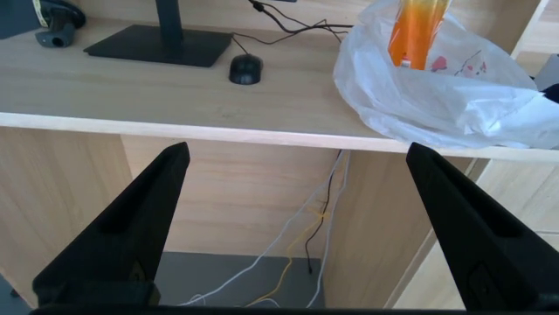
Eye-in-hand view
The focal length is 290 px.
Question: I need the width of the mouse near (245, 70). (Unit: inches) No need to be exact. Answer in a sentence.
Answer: Measured across, the mouse near (245, 70) comes to 2 in.

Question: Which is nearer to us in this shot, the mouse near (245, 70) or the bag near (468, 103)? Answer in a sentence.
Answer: Between the bag near (468, 103) and the mouse near (245, 70), the nearer to the camera turns out to be the bag.

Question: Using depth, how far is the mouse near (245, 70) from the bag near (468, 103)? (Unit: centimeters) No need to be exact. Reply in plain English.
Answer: Straight-line distance, the mouse near (245, 70) to the bag near (468, 103): 31 cm.

